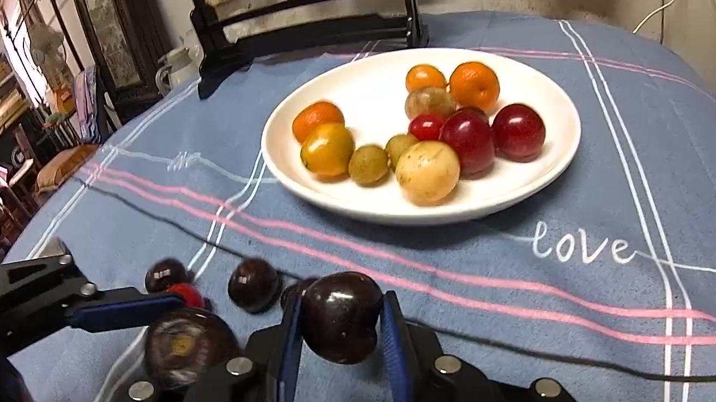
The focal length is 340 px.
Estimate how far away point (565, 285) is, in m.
0.146
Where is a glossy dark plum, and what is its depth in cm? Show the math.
Location: (341, 316)
Edge pixels: (301, 310), (377, 322)
Apparent size = sqrt((377 - 301)^2 + (322 - 310)^2) = 77 px
True size ≈ 2.6 cm
Depth = focal length * true size / apparent size = 340 * 2.6 / 77 = 11.5 cm
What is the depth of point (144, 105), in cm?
143.6
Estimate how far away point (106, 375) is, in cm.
16.8
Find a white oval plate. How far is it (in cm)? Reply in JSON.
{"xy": [539, 91], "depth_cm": 24.3}
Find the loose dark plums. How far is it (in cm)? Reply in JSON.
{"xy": [254, 284], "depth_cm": 17.8}
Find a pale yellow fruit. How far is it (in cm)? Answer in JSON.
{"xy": [427, 172], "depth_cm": 18.5}
